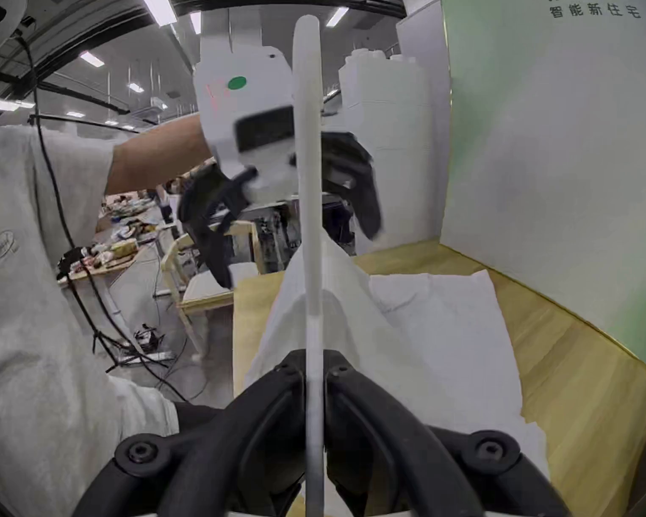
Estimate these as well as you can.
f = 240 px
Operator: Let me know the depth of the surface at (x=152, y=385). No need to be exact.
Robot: ~1069 mm
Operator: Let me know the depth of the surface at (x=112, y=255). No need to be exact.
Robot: ~1008 mm
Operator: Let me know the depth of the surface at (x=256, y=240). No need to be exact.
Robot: ~1271 mm
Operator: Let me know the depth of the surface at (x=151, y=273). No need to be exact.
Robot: ~2543 mm
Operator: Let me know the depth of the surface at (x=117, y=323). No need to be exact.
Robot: ~1035 mm
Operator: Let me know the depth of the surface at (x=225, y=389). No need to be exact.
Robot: ~1098 mm
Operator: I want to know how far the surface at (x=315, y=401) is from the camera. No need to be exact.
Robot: ~84 mm
